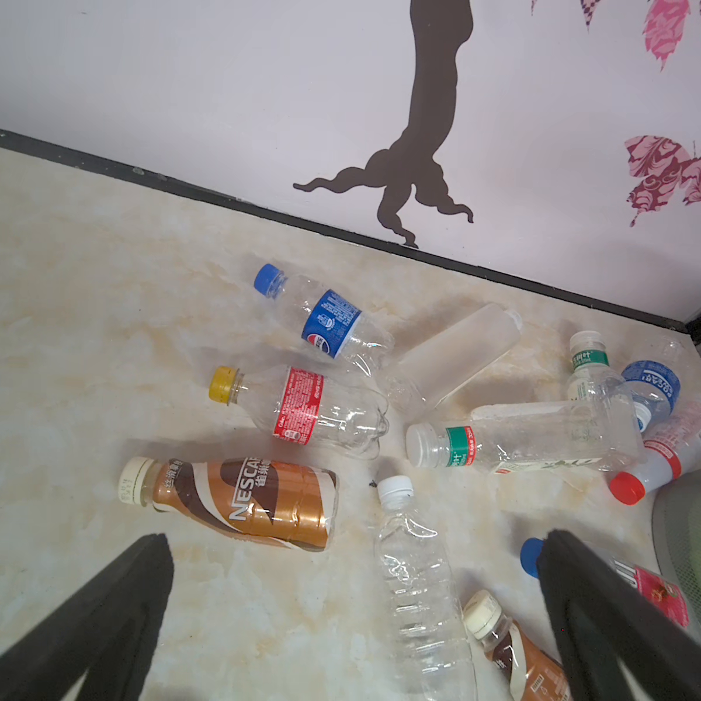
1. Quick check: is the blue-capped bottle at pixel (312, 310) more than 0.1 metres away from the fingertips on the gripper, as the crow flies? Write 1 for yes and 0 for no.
1
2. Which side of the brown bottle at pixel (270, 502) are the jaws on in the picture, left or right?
right
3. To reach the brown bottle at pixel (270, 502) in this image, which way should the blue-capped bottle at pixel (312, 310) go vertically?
down
